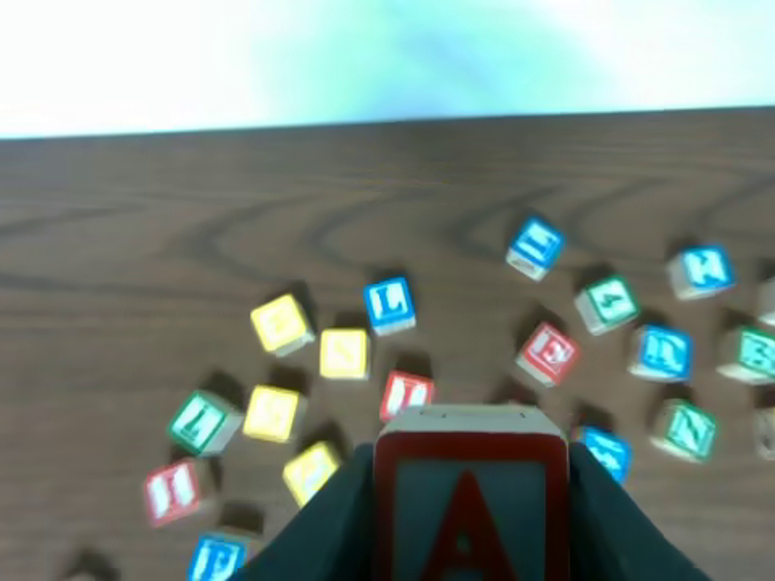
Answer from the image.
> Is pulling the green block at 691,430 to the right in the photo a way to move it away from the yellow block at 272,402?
yes
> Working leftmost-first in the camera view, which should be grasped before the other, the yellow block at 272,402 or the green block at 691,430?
the yellow block
